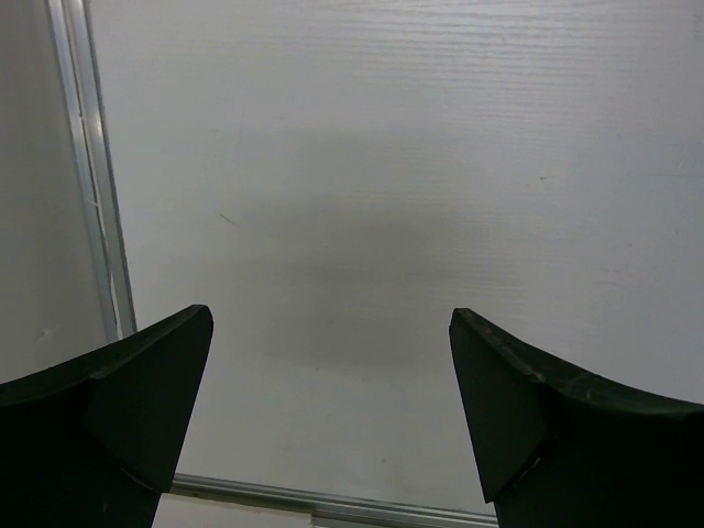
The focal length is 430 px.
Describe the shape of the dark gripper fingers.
They are wedge-shaped, narrowing towards their tips.
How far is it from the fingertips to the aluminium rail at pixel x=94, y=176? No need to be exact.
around 27 cm
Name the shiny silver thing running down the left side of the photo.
a metal strip or rail
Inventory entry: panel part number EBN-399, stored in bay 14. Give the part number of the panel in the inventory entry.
EBN-399
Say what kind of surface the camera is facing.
a plain, pale, smooth panel
